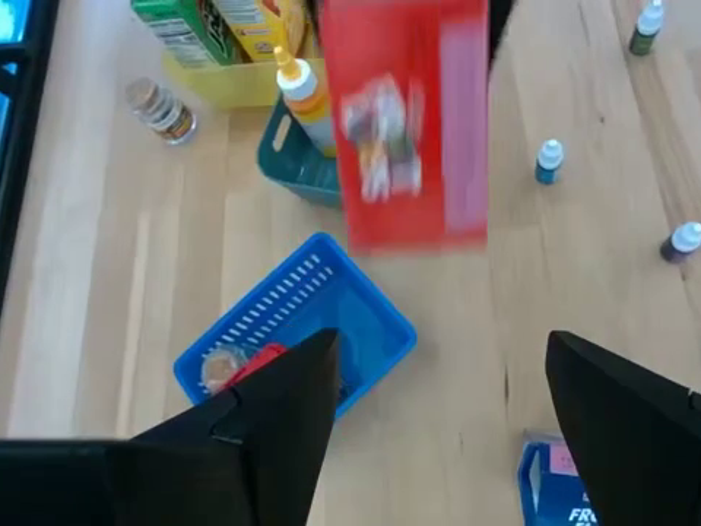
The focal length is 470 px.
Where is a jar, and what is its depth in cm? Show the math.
Position in the image: (161, 108)
Edges: (147, 124), (173, 94)
Apparent size = √((173 − 147)² + (124 − 94)²) = 40 px
Physical size ≈ 3.7 cm
Distance from the camera = focal length × physical size ÷ apparent size = 470 × 3.7 ÷ 40 = 43.5 cm
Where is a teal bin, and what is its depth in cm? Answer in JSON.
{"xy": [298, 161], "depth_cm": 42.6}
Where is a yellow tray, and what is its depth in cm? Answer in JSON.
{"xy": [219, 73], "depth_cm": 42.2}
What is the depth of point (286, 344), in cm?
39.5
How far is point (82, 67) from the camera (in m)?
0.54
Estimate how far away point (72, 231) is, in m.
0.48
